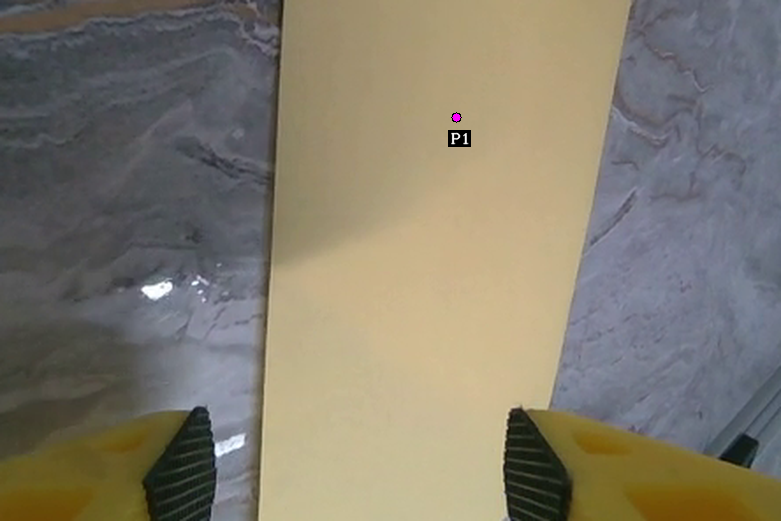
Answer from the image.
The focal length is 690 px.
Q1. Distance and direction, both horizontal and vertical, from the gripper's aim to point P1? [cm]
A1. Right 1.7 cm; up 2.9 cm

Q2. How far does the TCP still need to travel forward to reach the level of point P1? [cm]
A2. 4.9 cm

